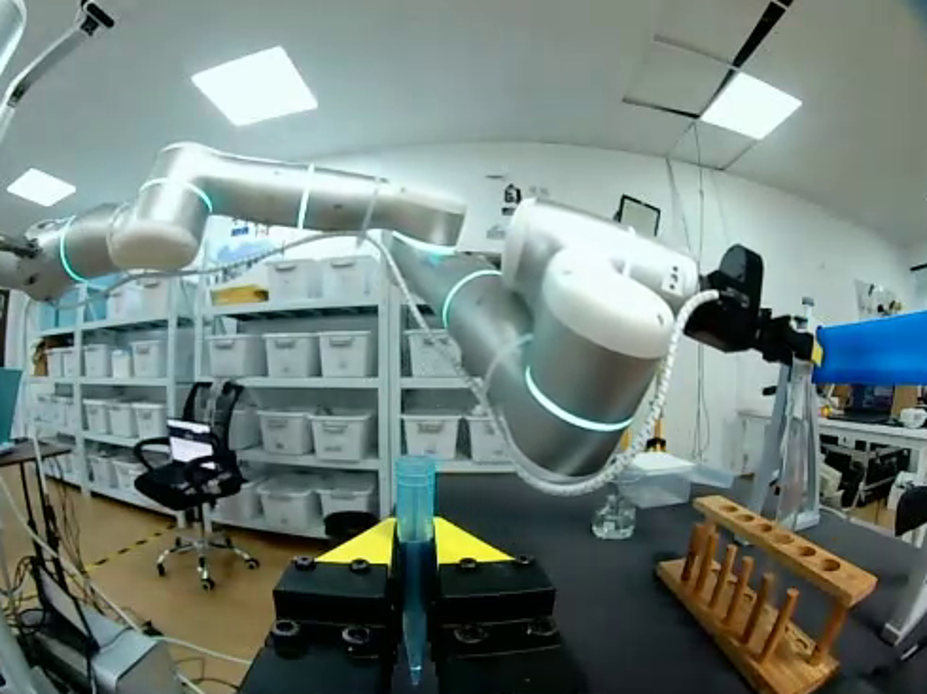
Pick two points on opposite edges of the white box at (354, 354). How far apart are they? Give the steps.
Physical size ≈ 29.0 cm
Opposite edges: (320, 354), (375, 354)
Size in the image = 375 - 320 = 55 px
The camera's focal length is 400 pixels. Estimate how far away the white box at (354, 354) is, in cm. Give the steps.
Distance from the camera = focal length * physical size / size in the image = 400 * 29.0 / 55 = 210.9 cm
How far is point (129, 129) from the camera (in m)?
1.83
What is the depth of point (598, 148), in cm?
234.8
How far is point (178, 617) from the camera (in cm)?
119.2
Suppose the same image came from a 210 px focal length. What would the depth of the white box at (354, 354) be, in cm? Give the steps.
Distance from the camera = focal length * physical size / size in the image = 210 * 29.0 / 55 = 110.7 cm
